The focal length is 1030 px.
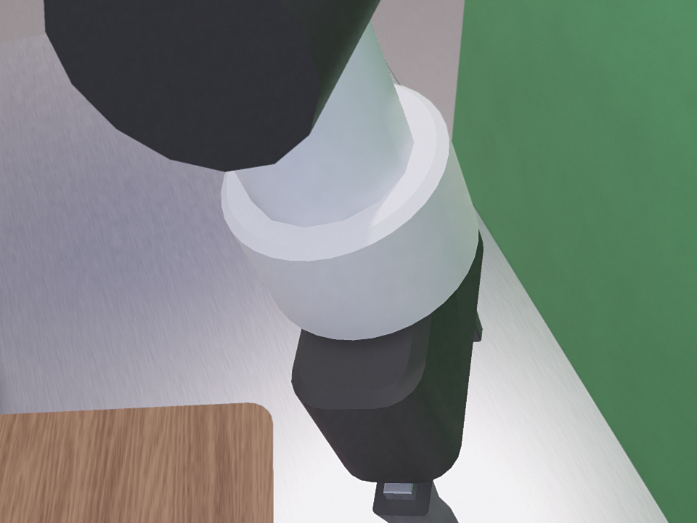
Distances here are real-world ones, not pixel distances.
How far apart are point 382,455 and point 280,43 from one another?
0.162 metres

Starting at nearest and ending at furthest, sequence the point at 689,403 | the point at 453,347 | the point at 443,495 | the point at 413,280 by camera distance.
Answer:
the point at 413,280
the point at 453,347
the point at 443,495
the point at 689,403

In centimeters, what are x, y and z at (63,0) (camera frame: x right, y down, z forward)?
(-6.5, -5.9, 23.4)

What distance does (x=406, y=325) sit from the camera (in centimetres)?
31.8

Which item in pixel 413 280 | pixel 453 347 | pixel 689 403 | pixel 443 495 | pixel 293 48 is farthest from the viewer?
pixel 689 403

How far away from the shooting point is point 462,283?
368 millimetres

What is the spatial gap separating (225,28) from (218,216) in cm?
44.4

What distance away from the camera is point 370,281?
0.299 m

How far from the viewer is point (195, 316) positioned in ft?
2.003

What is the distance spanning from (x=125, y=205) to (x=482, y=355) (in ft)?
0.828

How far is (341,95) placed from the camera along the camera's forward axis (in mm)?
265

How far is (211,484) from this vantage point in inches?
21.10

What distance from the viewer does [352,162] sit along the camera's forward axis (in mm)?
280

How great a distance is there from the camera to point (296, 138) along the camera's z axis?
0.242 metres

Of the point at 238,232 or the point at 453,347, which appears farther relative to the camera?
the point at 453,347

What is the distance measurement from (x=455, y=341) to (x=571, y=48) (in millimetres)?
466

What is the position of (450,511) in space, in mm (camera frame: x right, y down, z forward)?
(39, 95, 392)

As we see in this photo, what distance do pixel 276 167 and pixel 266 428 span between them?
1.001ft

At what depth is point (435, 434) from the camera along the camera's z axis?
33.3 centimetres

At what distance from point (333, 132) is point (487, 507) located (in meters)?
0.312

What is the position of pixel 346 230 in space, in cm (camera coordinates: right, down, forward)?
(-0.1, -0.9, 29.0)

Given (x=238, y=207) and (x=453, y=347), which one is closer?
(x=238, y=207)

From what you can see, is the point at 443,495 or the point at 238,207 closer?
the point at 238,207
